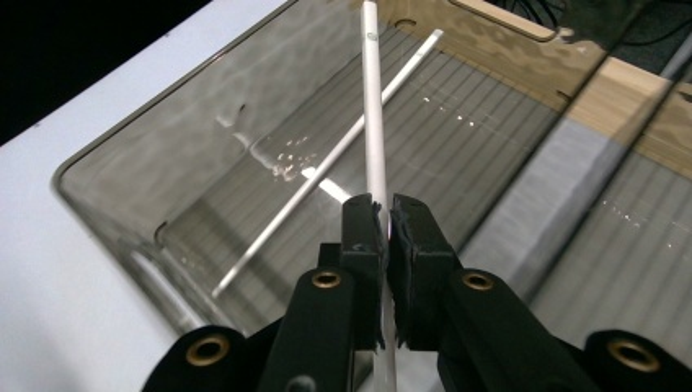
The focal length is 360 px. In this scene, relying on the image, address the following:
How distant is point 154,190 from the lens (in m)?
0.203

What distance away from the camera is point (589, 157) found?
0.722 ft

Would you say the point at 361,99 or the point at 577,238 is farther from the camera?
the point at 361,99

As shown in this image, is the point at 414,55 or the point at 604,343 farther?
the point at 414,55

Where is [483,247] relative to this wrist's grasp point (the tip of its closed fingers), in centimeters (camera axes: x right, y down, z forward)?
(7.0, 2.0, 8.9)

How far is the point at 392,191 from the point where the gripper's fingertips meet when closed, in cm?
11.2

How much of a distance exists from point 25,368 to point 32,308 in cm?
3.3

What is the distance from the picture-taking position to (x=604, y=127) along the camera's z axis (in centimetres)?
22.5

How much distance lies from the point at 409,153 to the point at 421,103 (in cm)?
4.2

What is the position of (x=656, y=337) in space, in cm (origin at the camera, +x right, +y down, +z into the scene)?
(15.4, 6.9, 17.4)

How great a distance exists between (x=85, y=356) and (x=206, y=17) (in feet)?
0.910

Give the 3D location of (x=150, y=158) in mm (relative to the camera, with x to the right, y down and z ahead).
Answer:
(-104, -20, 190)

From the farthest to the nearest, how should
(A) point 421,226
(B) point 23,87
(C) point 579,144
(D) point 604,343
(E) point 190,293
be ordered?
1. (B) point 23,87
2. (C) point 579,144
3. (E) point 190,293
4. (A) point 421,226
5. (D) point 604,343

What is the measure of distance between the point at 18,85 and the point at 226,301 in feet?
0.867

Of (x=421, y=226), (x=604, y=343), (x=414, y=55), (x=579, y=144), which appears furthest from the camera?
(x=414, y=55)

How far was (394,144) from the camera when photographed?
0.777ft

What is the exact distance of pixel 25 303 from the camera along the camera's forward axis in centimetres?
21.2

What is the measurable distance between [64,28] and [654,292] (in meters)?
0.456

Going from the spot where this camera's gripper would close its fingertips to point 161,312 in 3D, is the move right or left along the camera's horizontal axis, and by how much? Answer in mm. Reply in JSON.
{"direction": "left", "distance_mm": 74}

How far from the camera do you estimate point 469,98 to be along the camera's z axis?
249 millimetres

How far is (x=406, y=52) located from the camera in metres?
0.272

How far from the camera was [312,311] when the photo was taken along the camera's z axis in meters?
0.063

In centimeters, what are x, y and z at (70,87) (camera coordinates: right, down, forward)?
(-22.9, -9.2, 29.4)

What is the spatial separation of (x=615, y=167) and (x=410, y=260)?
0.682 ft

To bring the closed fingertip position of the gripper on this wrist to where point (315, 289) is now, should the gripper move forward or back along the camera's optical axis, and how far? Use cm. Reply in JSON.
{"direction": "back", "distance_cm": 4.4}

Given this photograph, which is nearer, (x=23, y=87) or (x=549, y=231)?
(x=549, y=231)

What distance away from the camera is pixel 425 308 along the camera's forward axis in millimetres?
77
